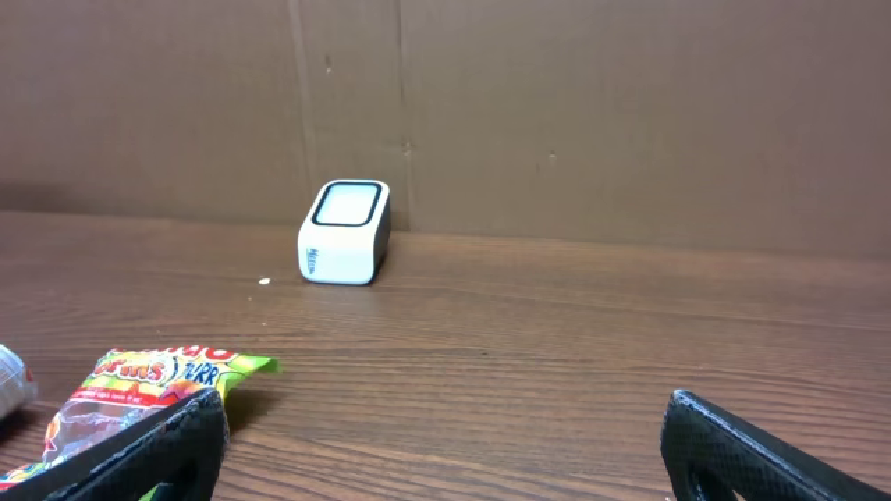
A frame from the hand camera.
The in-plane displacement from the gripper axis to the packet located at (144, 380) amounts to 8 inches to the left and 6 inches down.
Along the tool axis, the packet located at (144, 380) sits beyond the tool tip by 7 inches.
